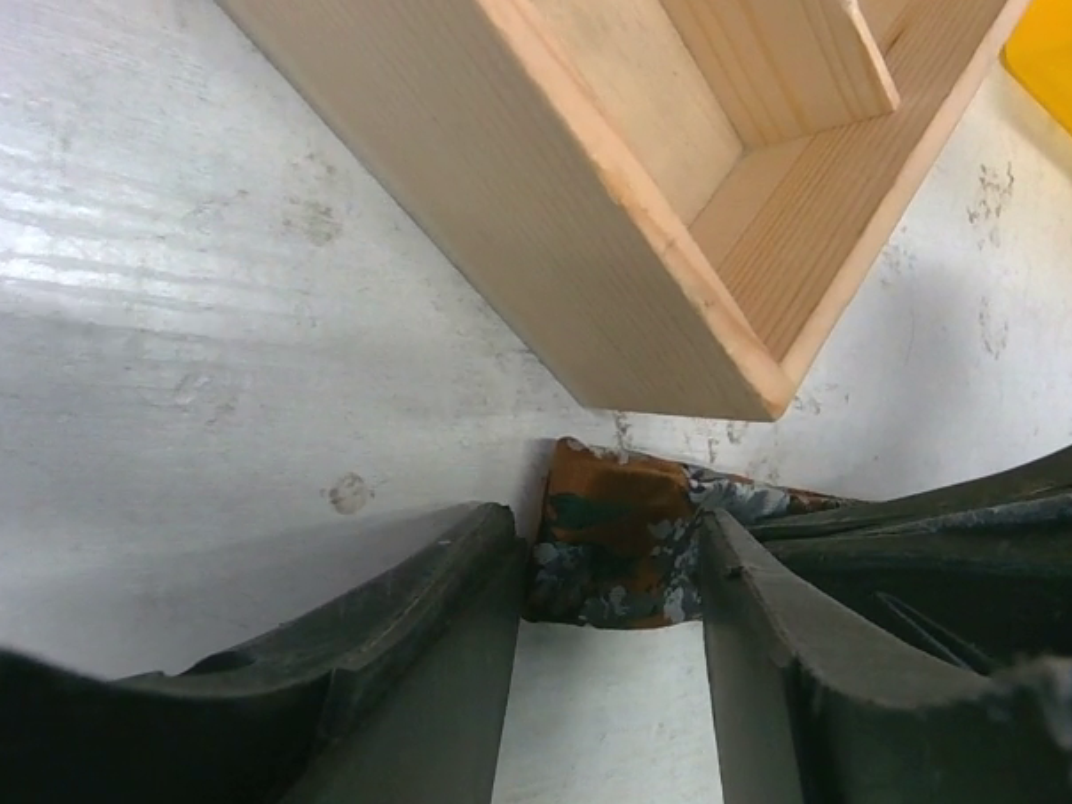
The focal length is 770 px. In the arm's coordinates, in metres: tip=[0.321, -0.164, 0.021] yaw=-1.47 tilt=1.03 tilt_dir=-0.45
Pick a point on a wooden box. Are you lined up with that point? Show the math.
Wooden box: pixel (696, 265)
Going straight down, the gripper lands at: (583, 516)
Error right in the picture ≈ -0.013 m, after correcting for the viewing angle (in raw pixels, the point is right of the landing spot)
Error up in the picture ≈ 0.043 m
Picture right, in the arm's axes = (cos(yaw), sin(yaw)) = (cos(-1.47), sin(-1.47)) = (0.101, -0.995)
Picture up, in the arm's axes = (-sin(yaw), cos(yaw)) = (0.995, 0.101)
Move = error right × picture right + error up × picture up = -0.013 × (0.101, -0.995) + 0.043 × (0.995, 0.101) = (0.041, 0.017) m
Goal = tip + move = (0.321, -0.164) + (0.041, 0.017) = (0.362, -0.147) m
Length of the move = √(0.041² + 0.017²) = 0.044 m
Lined up (within 0.02 m)? 0.044 ≥ 0.02, so no
